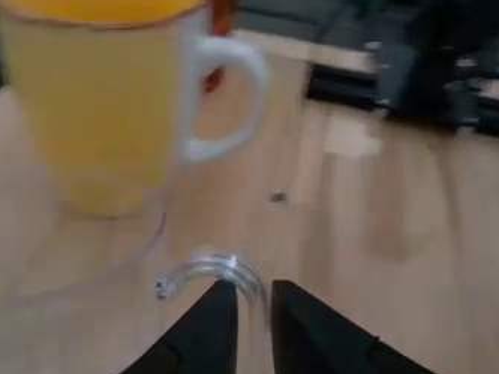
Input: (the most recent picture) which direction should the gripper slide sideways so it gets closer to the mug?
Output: left
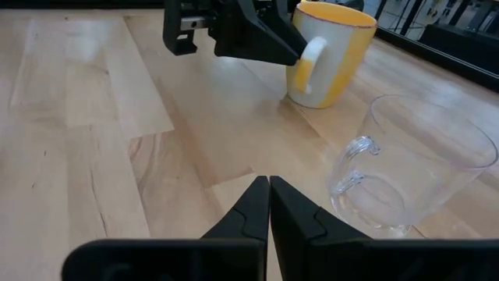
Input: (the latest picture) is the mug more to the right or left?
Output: right
